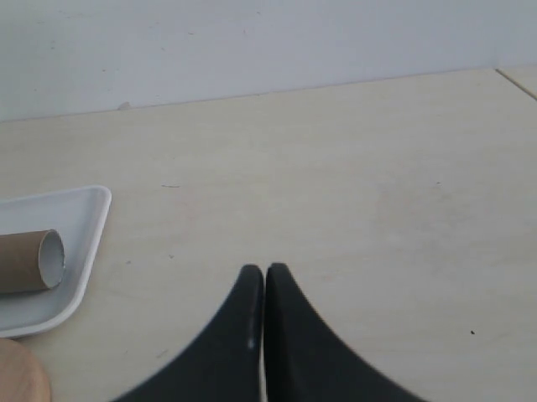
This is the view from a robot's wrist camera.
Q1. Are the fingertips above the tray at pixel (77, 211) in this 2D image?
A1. no

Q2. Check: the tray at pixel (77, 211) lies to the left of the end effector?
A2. yes

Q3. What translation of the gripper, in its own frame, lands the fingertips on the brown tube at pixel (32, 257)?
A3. left 182 mm, down 97 mm, forward 188 mm

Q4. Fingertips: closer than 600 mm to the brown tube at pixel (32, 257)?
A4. yes

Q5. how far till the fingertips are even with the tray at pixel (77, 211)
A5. approximately 313 mm

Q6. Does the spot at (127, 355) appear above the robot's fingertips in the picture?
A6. no

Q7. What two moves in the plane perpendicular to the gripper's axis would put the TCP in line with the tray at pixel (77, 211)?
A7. left 201 mm, down 113 mm

